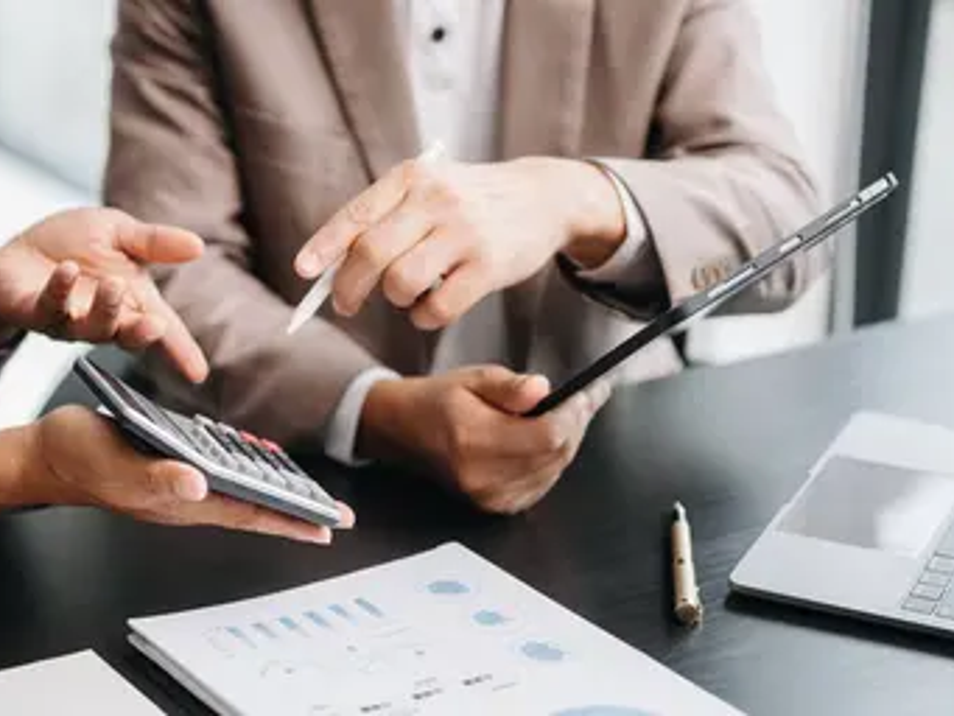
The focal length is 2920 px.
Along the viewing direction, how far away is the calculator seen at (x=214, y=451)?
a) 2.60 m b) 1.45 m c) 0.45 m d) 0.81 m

b)

